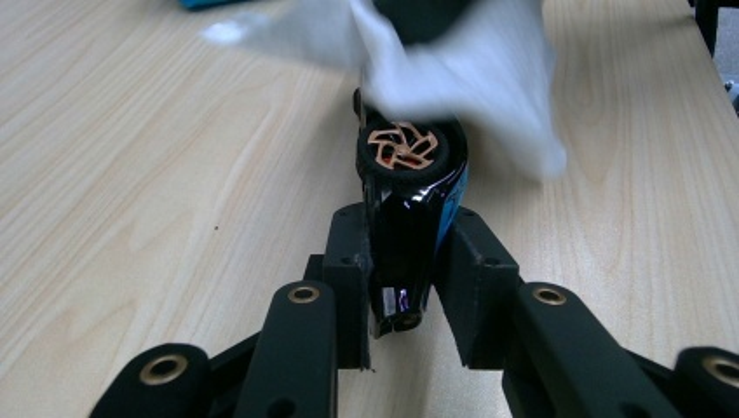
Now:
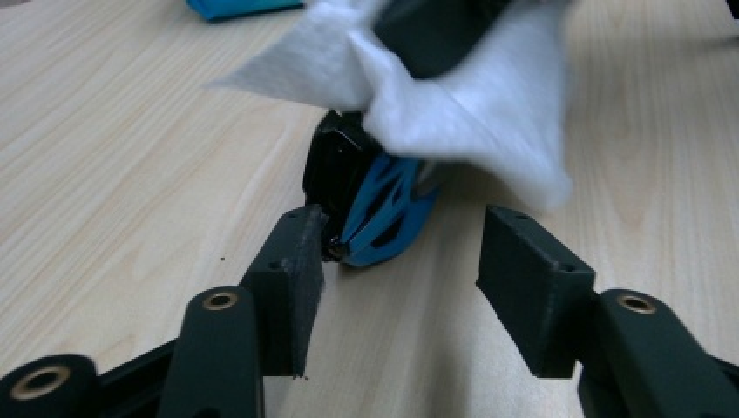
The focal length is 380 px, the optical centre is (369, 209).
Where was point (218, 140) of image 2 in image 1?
[206, 120]
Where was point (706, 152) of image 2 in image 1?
[662, 117]
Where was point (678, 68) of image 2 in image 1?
[637, 44]
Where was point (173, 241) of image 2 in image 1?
[167, 214]
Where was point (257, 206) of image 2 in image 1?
[247, 179]
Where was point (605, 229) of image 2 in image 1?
[573, 186]
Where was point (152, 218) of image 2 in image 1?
[145, 194]
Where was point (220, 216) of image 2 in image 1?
[212, 190]
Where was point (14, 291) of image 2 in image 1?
[12, 267]
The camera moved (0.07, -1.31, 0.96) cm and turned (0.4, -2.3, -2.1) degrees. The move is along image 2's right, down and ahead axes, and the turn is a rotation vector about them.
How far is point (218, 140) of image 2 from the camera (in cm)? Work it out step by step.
Same point in image 1: (206, 120)
Lens distortion: small
With the camera's turn undone = (206, 120) rotated by (-0.4, 2.3, 2.1) degrees = (227, 119)
Shift in y = 119 - 140 = -21 px
Pixels from centre = 119 - 209 = -90 px
Depth = (focal length * move down - pixels from centre * move ahead) / shift = (380 * (-1.31) - (-90) * 0.96) / (-21) = (-497.8 - (-86.4)) / (-21) = -411.4 / (-21) = 19.6 cm
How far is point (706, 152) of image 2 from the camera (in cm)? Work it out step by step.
Same point in image 1: (662, 117)
Lens distortion: small
With the camera's turn undone = (662, 117) rotated by (-0.4, 2.3, 2.1) degrees = (690, 128)
Shift in y = 128 - 152 = -24 px
Pixels from centre = 128 - 209 = -81 px
Depth = (focal length * move down - pixels from centre * move ahead) / shift = (380 * (-1.31) - (-81) * 0.96) / (-24) = (-497.8 - (-77.76)) / (-24) = -420.04 / (-24) = 17.5 cm
